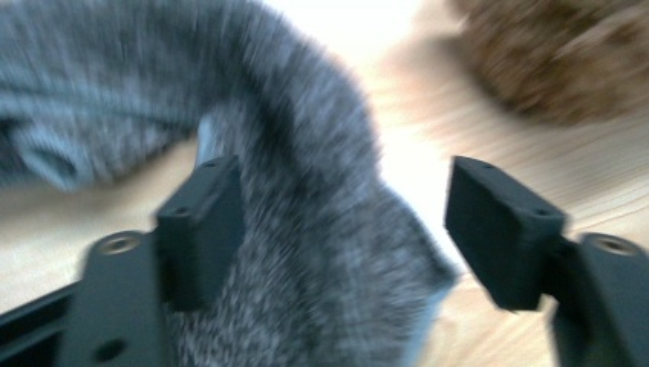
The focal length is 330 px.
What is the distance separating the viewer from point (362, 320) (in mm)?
107

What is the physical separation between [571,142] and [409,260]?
142 mm

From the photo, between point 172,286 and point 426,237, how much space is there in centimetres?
11.1

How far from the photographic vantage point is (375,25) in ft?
0.750

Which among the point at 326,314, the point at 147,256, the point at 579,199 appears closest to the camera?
the point at 147,256

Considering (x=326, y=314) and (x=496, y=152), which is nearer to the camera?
(x=326, y=314)

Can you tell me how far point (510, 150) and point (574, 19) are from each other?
0.232ft

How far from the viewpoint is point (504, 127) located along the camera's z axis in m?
0.198

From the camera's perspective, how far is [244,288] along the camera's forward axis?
122mm

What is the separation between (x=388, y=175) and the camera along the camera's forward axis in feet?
0.542

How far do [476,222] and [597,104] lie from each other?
168 millimetres

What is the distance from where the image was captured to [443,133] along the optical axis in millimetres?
187

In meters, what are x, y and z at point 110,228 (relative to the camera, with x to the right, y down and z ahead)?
(-0.084, 0.018, 0.130)

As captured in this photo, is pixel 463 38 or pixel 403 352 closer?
pixel 403 352

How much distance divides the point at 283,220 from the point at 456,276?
79 millimetres

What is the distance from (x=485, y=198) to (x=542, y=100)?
15.6cm

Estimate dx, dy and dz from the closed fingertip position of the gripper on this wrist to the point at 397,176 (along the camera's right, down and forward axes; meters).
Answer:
(0.031, 0.001, 0.058)

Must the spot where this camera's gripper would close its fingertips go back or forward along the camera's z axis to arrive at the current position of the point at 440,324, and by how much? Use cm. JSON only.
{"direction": "forward", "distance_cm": 2.5}

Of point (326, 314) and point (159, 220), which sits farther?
point (326, 314)

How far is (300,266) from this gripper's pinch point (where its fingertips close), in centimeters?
4.1

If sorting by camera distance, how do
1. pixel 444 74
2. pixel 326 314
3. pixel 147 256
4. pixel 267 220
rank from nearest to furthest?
pixel 147 256, pixel 326 314, pixel 267 220, pixel 444 74

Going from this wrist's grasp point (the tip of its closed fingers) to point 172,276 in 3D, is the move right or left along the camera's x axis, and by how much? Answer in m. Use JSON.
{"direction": "left", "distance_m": 0.038}

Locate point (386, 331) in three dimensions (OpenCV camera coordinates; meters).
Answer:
(0.021, 0.051, 0.114)

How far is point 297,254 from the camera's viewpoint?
12.6cm

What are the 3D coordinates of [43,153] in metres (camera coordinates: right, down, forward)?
(-0.118, -0.013, 0.138)

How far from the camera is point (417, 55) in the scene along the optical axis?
8.64 inches

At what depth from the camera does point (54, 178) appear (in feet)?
0.440
